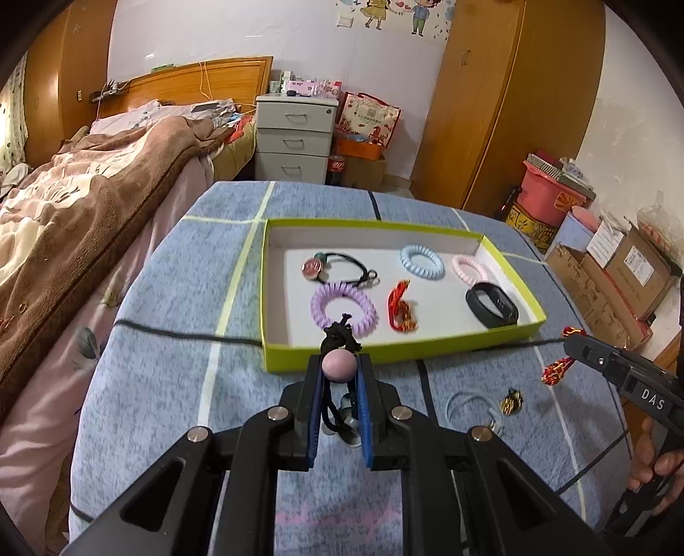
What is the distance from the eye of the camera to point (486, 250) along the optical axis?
307mm

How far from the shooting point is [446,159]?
1.17 meters

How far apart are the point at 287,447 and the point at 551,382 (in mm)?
196

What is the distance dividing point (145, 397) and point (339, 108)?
166.0 cm

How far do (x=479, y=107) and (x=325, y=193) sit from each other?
1021 millimetres

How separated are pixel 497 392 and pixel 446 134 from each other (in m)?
1.43

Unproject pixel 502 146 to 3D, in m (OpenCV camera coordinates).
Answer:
(0.684, -0.614, 0.809)

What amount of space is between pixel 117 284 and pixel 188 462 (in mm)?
475

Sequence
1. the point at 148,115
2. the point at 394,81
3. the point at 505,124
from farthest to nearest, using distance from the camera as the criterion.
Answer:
the point at 394,81 > the point at 148,115 > the point at 505,124

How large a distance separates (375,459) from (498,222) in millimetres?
519

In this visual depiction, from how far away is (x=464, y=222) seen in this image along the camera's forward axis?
39.2cm

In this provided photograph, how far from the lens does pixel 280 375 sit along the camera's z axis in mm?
172

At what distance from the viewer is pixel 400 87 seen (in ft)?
4.18

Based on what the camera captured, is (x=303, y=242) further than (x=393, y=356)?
Yes

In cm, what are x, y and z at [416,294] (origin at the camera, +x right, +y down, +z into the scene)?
(7.7, 0.0, 25.1)

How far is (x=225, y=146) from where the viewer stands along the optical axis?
88.6cm

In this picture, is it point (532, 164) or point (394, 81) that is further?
point (394, 81)

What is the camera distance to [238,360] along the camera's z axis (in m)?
0.17

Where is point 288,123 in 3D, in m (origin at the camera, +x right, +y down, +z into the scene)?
(-0.236, -0.823, 1.059)

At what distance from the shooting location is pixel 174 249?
0.24 meters

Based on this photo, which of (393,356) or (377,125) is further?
(377,125)

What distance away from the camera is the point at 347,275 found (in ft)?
0.83

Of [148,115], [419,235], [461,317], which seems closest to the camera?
[461,317]
